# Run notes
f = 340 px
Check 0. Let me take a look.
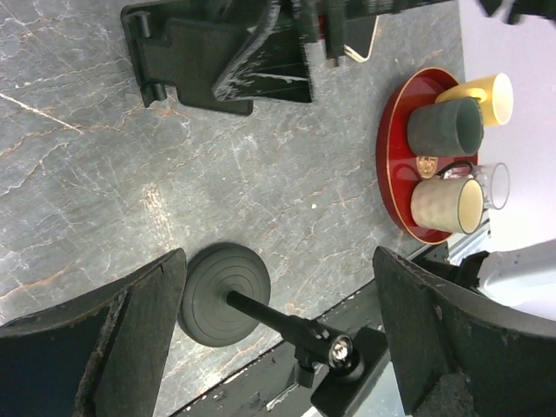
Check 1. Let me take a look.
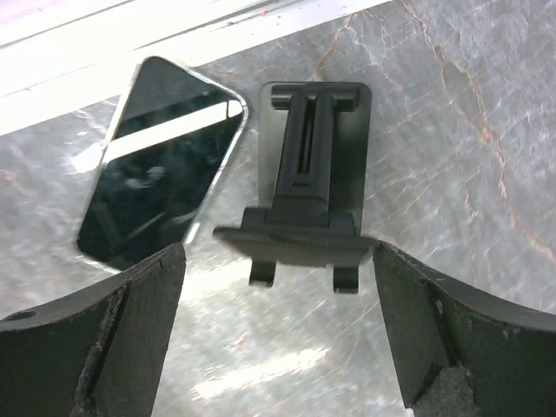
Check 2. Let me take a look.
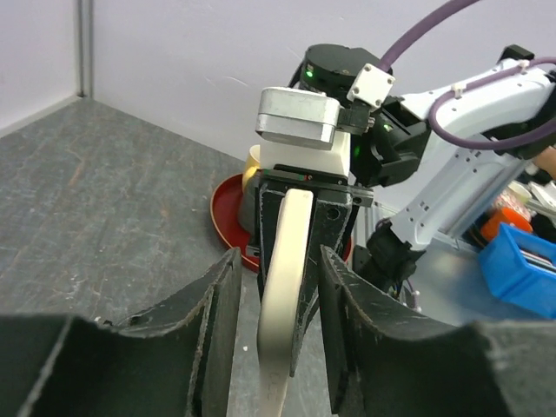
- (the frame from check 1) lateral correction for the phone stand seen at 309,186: right
